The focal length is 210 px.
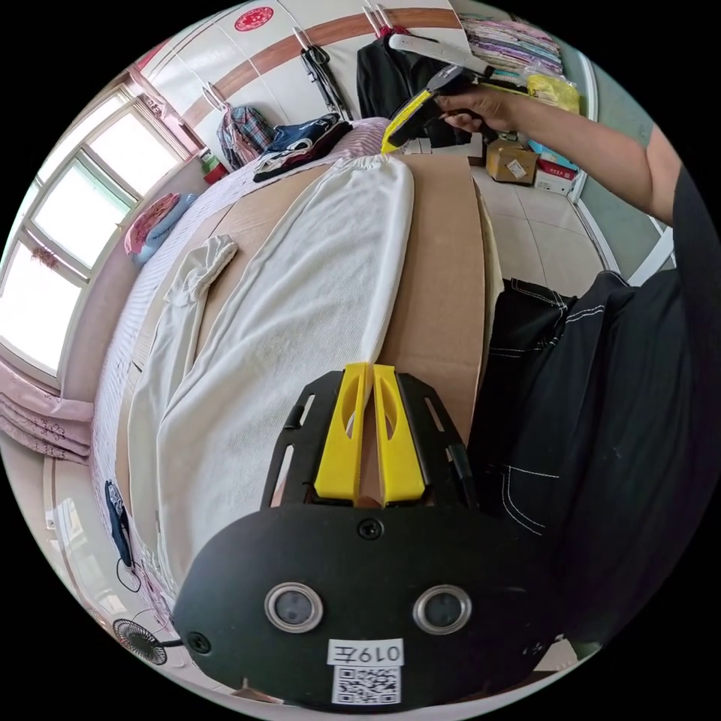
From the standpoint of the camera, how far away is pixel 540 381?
175 mm

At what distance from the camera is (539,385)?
6.87 inches

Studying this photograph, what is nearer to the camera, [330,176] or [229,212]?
[330,176]

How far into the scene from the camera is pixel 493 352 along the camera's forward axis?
22.4 cm

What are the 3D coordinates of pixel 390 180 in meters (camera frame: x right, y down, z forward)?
(0.048, -0.347, 0.305)

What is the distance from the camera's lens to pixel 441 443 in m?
0.077

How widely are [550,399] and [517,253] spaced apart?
1.194 meters

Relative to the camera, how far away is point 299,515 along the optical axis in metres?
0.048

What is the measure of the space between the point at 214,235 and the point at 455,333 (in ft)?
2.536

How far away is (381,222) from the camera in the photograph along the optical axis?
0.279 meters

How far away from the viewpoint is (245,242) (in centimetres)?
40.0

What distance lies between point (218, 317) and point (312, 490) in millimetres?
369

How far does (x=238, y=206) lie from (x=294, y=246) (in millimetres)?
522

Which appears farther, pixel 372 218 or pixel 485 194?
pixel 485 194

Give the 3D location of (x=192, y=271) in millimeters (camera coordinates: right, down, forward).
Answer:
(-447, -244, 405)

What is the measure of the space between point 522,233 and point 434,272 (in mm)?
1295

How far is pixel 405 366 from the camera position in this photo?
0.674ft

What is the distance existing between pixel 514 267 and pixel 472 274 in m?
1.027

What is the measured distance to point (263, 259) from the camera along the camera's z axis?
1.082 ft

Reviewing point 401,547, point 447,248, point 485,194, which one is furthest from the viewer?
point 485,194

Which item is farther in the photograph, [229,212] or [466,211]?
[229,212]

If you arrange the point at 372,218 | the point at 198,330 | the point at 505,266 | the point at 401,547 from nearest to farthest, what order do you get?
the point at 401,547 → the point at 372,218 → the point at 198,330 → the point at 505,266

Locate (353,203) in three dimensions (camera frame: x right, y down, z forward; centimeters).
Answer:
(-2.2, -29.2, 31.4)
